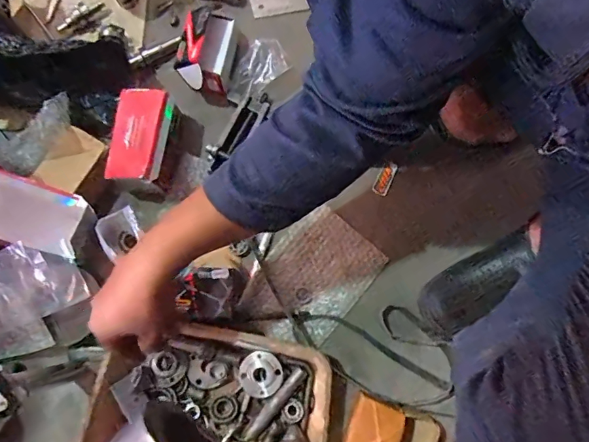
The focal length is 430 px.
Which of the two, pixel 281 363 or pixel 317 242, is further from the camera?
pixel 317 242

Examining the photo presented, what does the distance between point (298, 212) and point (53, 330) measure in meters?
0.353

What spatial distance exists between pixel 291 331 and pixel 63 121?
40.2 cm

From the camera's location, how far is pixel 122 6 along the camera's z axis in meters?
0.664

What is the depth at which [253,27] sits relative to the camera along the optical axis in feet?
2.161

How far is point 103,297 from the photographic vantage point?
1.354ft

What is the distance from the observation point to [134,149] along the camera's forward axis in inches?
21.65

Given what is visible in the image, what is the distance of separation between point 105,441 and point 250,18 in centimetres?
62.0

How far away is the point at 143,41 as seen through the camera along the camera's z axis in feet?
2.126

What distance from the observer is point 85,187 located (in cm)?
56.0

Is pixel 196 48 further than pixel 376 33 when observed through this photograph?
Yes

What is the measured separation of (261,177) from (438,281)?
12.24 inches

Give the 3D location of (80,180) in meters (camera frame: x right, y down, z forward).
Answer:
(-0.280, -0.053, 0.560)

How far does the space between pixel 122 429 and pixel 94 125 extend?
0.407 metres

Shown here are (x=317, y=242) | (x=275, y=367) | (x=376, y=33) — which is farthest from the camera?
(x=317, y=242)

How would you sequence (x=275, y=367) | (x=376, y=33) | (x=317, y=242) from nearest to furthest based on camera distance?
1. (x=376, y=33)
2. (x=275, y=367)
3. (x=317, y=242)

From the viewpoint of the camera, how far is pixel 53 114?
54.6 centimetres

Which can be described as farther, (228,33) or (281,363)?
(228,33)

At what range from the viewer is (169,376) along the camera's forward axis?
535 millimetres

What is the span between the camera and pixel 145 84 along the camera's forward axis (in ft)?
2.068

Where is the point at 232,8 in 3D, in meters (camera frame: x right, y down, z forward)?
(-0.099, -0.336, 0.676)

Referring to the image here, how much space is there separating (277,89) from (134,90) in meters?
0.197

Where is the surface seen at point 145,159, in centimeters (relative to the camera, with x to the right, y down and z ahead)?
(-18.9, -7.9, 54.2)
